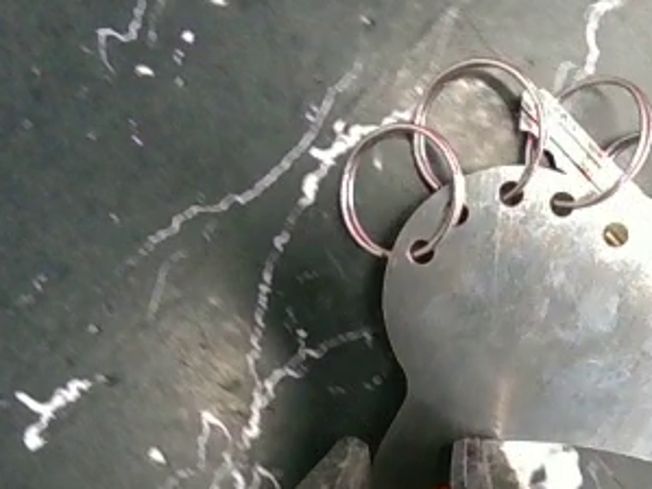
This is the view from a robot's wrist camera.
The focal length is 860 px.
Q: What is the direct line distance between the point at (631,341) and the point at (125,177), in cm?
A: 9.2
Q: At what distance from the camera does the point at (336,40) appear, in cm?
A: 15.1
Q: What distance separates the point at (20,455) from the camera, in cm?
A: 15.7
